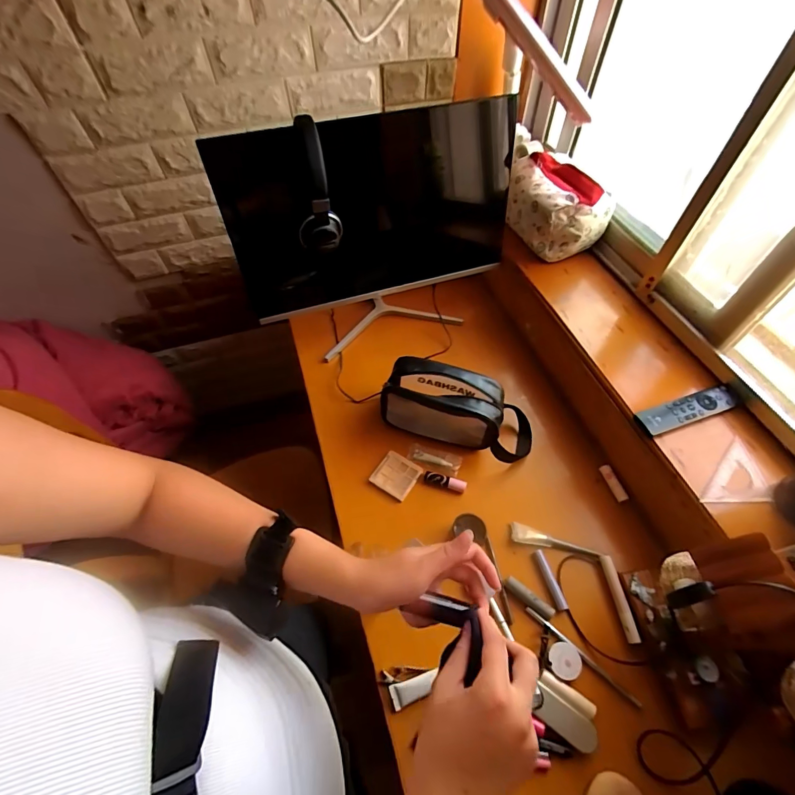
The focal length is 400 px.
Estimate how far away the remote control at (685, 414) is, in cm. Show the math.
Edge pixels: (640, 427), (732, 394)
Real size across the line of sight ≈ 15.3 cm
Size in the image = sqrt((732 - 640)^2 + (427 - 394)^2) = 98 px
Distance from the camera = focal length * real size / size in the image = 400 * 15.3 / 98 = 62.4 cm
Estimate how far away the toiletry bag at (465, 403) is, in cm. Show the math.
Edge pixels: (383, 385), (531, 430)
Real size across the line of sight ≈ 28.2 cm
Size in the image = sqrt((531 - 383)^2 + (430 - 385)^2) = 155 px
Distance from the camera = focal length * real size / size in the image = 400 * 28.2 / 155 = 72.8 cm
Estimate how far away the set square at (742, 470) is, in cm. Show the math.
Edge pixels: (707, 482), (774, 482)
Real size across the line of sight ≈ 9.6 cm
Size in the image = 774 - 707 = 67 px
Distance from the camera = focal length * real size / size in the image = 400 * 9.6 / 67 = 57.3 cm
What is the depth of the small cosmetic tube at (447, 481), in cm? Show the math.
Edge pixels: (422, 475), (466, 489)
Real size across the line of sight ≈ 8.0 cm
Size in the image = sqrt((466 - 422)^2 + (489 - 475)^2) = 46 px
Distance from the camera = focal length * real size / size in the image = 400 * 8.0 / 46 = 69.6 cm
